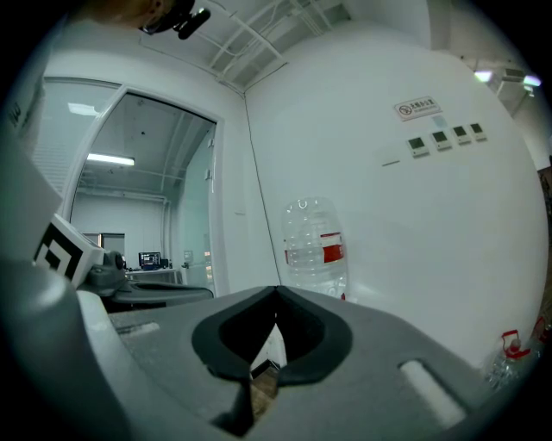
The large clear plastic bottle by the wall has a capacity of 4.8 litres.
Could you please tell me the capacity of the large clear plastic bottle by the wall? The bottle has a capacity of 4.8 litres.
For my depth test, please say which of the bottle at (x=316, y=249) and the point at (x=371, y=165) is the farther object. The point at (x=371, y=165)
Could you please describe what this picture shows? A fisheye view from a grey gripper shows a white wall with switches and a sign, a large clear plastic bottle with a red label, and a glass-walled room with a monitor in the background.
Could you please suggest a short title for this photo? Gripper's view of an office corner
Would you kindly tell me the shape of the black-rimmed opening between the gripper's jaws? It is roughly diamond-shaped, with rounded sides.
